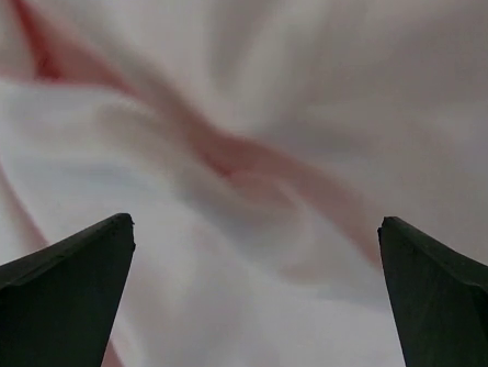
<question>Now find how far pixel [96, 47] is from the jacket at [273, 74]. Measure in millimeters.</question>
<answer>86</answer>
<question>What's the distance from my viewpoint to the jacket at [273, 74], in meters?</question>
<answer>0.205</answer>
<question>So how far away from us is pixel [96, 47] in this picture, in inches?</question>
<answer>8.2</answer>
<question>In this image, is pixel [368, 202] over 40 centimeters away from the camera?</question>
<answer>No</answer>
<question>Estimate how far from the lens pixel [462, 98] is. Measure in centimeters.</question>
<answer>18.6</answer>
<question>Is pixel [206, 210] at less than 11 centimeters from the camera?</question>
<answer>No</answer>
